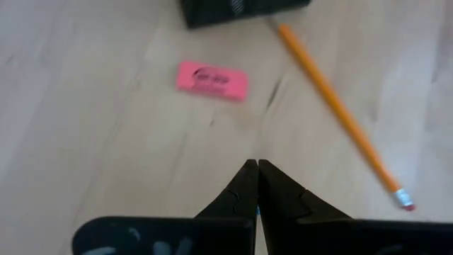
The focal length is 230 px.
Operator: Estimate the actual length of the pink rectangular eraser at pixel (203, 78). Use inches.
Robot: 2.0 in.
